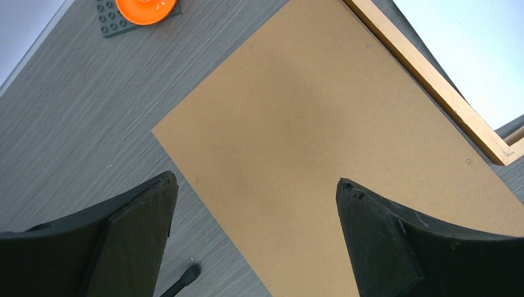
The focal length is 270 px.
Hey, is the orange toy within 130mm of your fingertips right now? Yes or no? No.
